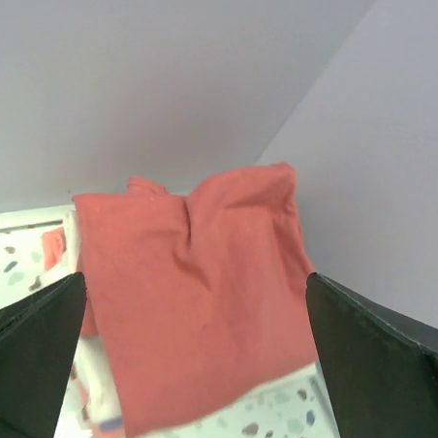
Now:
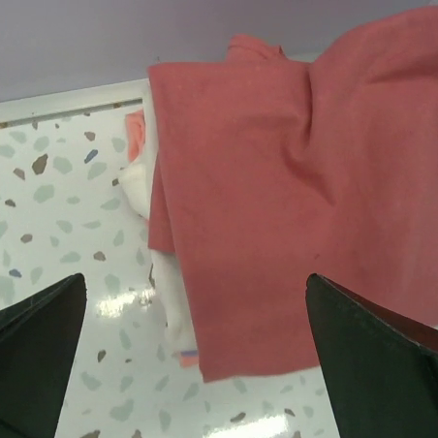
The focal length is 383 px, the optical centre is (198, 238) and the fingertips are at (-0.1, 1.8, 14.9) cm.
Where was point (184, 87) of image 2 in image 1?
[102, 210]
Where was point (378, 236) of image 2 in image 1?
[243, 309]
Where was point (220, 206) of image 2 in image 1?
[131, 295]
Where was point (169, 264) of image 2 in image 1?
[90, 347]
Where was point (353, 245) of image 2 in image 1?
[228, 317]
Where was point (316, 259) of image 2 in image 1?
[204, 329]
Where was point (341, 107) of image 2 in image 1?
[209, 223]
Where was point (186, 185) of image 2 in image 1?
[104, 280]
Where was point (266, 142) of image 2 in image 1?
[161, 248]
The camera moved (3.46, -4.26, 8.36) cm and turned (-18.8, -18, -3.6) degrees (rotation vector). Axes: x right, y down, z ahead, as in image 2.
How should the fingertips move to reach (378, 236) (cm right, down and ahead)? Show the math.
Same point in image 1: (243, 309)
Lens distortion: small
Corrected for the turn = (243, 309) rotated by (18.8, 18, 3.6) degrees = (373, 189)
Parallax in y = 189 − 236 = -47 px
Pixels from centre = 189 − 238 = -49 px
Depth = (focal length × move down − pixels from centre × move ahead) ÷ parallax = (383 × (-4.26) − (-49) × 8.36) ÷ (-47) = (-1631.58 − (-409.64)) ÷ (-47) = -1221.94 ÷ (-47) = 26.0 cm
Right of the camera = (x − centre x) × depth ÷ focal length = (378 − 198) × 26.0 ÷ 383 = 12.2 cm
Down from the camera = (y − centre y) × depth ÷ focal length = (236 − 238) × 26.0 ÷ 383 = -0.1 cm
From the fingertips = (right, down, depth) − fingertips = (12.2, -0.1, 26.0) − (-0.1, 1.8, 14.9) = (12.3, -1.9, 11.1) cm
If I closed now, would that point be between the fingertips? no
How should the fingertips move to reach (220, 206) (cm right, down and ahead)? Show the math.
Same point in image 1: (131, 295)
Lens distortion: small
Corrected for the turn = (131, 295) rotated by (18.8, 18, 3.6) degrees = (254, 167)
Parallax in y = 167 − 206 = -39 px
Pixels from centre = 167 − 238 = -71 px
Depth = (focal length × move down − pixels from centre × move ahead) ÷ parallax = (383 × (-4.26) − (-71) × 8.36) ÷ (-39) = (-1631.58 − (-593.56)) ÷ (-39) = -1038.02 ÷ (-39) = 26.6 cm
Right of the camera = (x − centre x) × depth ÷ focal length = (220 − 198) × 26.6 ÷ 383 = 1.5 cm
Down from the camera = (y − centre y) × depth ÷ focal length = (206 − 238) × 26.6 ÷ 383 = -2.2 cm
From the fingertips = (right, down, depth) − fingertips = (1.5, -2.2, 26.6) − (-0.1, 1.8, 14.9) = (1.6, -4.0, 11.7) cm
If I closed now, would that point be between the fingertips? no
